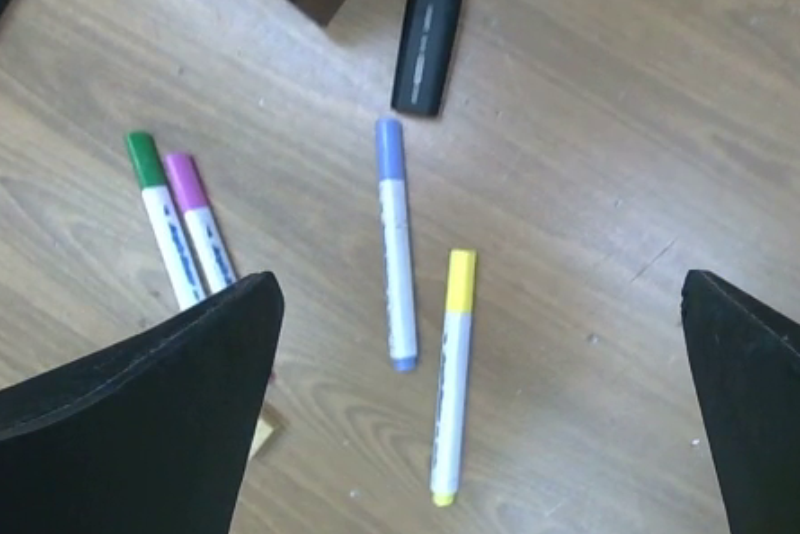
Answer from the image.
How far does the camera sit from the blue-capped marker @ (x=387, y=135) in mm?
Answer:
348 millimeters
Left or right: which way must the jaws travel to line up with the blue-capped marker @ (x=387, y=135)?
Answer:
left
